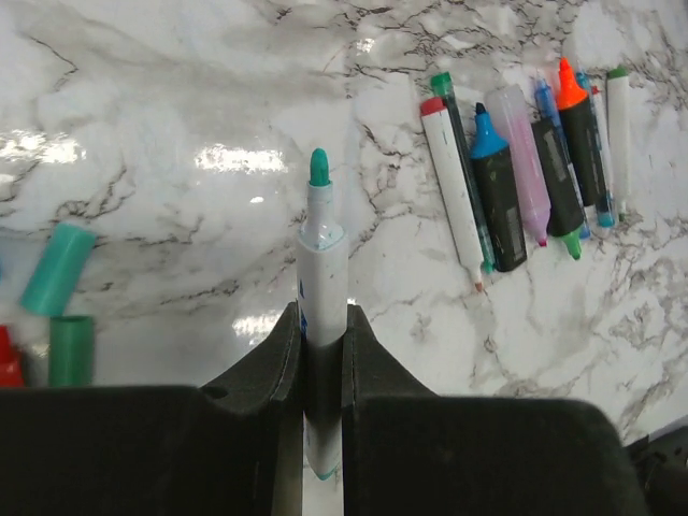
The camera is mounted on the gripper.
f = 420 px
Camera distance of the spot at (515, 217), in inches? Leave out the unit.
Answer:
9.7
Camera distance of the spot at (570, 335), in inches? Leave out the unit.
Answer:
12.4
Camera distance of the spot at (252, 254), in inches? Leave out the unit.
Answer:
7.1
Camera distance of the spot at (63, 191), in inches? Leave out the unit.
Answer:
5.6
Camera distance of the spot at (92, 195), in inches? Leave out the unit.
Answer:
5.8
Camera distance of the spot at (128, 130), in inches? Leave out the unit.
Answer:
5.9
